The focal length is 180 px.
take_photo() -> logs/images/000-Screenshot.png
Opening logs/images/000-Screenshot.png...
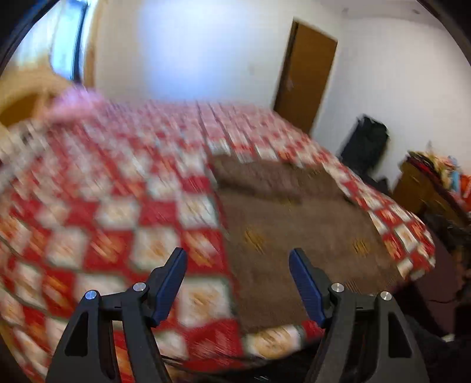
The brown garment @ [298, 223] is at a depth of 36.1cm.
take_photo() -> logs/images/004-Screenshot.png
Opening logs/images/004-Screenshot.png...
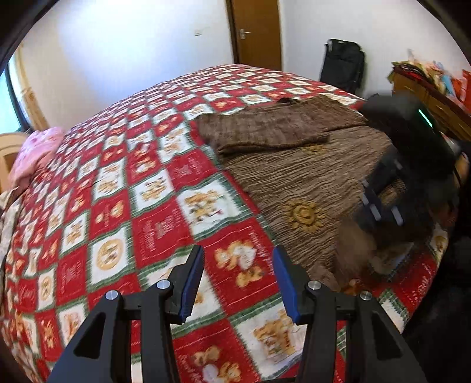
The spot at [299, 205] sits 22.3cm from the camera.
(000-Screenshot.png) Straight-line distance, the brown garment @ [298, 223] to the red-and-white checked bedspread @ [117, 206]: 37.7cm.
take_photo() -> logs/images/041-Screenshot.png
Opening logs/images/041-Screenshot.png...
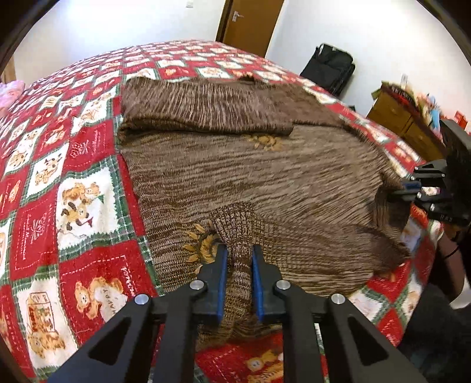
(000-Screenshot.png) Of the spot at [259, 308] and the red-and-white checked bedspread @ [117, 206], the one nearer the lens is the spot at [259, 308].
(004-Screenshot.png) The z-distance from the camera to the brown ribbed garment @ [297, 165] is 26.9cm.
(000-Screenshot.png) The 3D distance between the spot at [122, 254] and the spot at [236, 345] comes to 21.7cm.
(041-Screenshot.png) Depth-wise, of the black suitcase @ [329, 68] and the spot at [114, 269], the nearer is the spot at [114, 269].
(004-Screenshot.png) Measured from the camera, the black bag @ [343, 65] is 116.8cm away.
